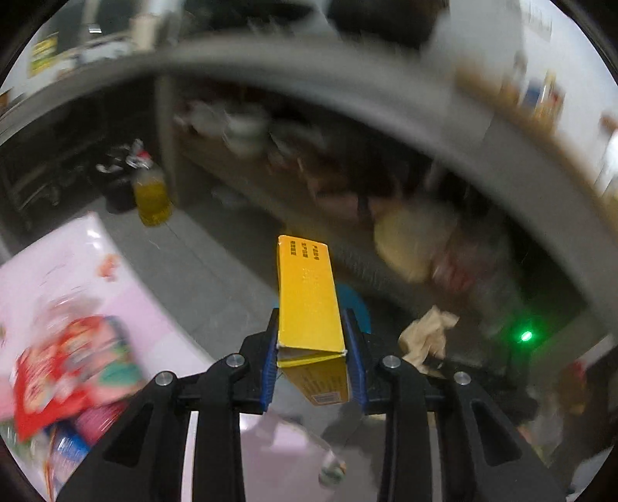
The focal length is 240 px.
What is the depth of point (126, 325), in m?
0.22
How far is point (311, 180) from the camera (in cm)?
49.5
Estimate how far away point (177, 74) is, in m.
0.55
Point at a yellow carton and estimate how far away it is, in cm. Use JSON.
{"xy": [309, 342], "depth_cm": 9.5}
